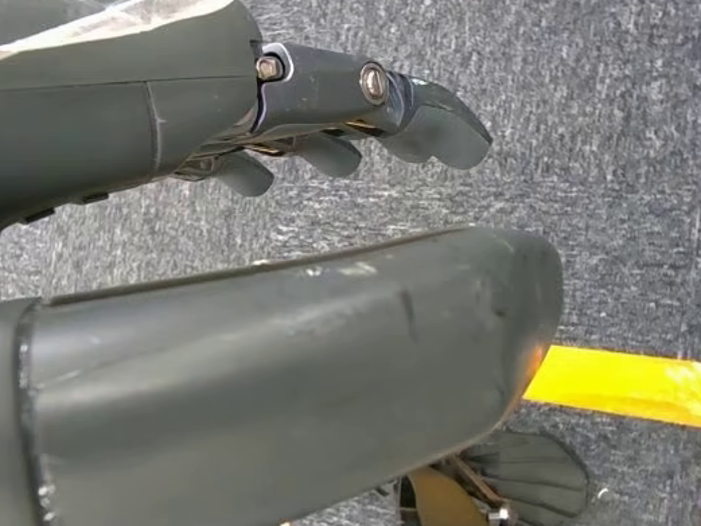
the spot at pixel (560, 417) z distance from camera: 24 in.
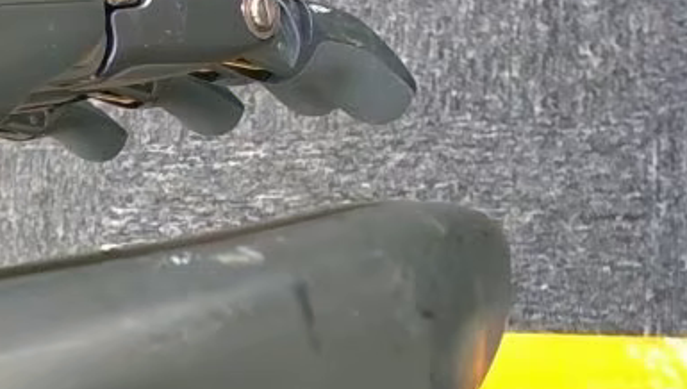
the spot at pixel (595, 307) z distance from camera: 25 in.
